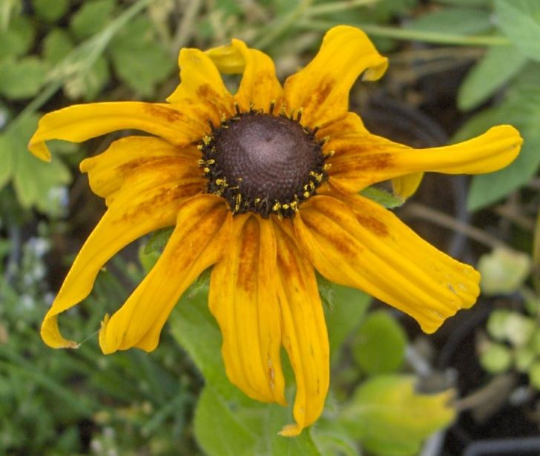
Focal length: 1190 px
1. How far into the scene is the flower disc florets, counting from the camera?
Approximately 0.190 m.
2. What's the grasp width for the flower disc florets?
About 0.020 m.
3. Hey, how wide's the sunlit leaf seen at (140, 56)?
Around 0.019 m across.
